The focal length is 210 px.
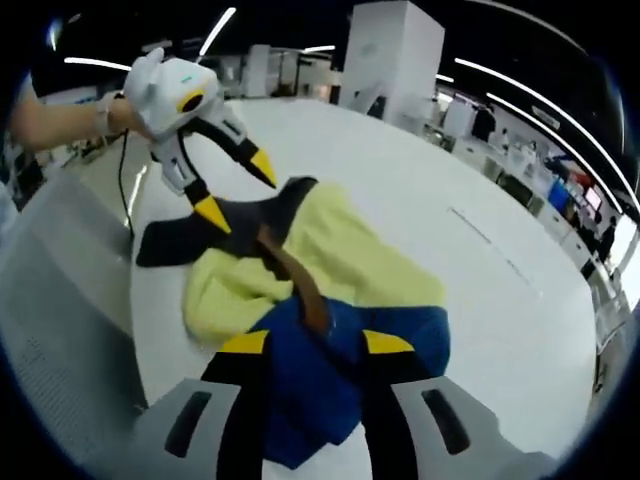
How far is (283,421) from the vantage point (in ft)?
0.351

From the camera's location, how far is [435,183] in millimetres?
485

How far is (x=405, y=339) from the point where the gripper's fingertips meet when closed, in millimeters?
59

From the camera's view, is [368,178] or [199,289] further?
[368,178]

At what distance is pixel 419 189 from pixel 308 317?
0.410 meters

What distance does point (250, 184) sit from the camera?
1.169 ft

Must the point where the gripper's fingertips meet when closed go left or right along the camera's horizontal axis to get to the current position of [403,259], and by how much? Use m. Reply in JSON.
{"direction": "right", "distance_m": 0.080}

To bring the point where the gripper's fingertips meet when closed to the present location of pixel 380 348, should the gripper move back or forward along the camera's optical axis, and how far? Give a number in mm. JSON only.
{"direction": "back", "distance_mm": 38}

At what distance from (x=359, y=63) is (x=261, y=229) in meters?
3.348

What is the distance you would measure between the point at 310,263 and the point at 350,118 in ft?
3.470

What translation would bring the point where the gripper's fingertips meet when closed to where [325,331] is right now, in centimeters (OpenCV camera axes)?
(-0.4, 1.2, 2.1)

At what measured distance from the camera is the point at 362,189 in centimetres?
39.0

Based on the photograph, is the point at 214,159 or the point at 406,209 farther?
the point at 214,159

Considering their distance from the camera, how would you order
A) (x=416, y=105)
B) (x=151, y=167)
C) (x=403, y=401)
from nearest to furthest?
(x=403, y=401) → (x=151, y=167) → (x=416, y=105)

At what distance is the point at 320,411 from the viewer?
0.110 m

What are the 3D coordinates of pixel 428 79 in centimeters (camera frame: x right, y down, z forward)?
(167.5, -240.6, 213.4)

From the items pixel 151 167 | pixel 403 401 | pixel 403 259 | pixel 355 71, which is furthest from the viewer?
pixel 355 71

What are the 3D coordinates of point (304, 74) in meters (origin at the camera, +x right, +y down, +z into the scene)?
(-0.358, -5.206, 5.132)

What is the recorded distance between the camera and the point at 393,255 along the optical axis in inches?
8.45

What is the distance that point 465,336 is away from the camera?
182 millimetres

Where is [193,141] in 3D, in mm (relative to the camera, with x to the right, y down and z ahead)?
(-383, -312, 531)

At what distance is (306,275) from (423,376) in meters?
0.143

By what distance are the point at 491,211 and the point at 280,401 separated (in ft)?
2.114

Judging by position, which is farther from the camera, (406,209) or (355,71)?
(355,71)

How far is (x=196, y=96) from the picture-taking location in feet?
0.414

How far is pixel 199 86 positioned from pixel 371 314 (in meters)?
0.238

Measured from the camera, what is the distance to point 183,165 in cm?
17.4
